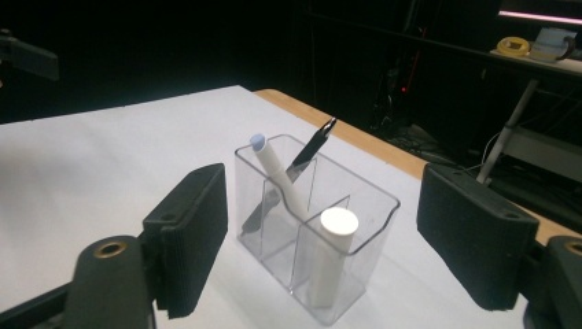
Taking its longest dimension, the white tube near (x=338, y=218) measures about 0.07 m.
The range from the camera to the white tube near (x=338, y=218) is 0.22 m.
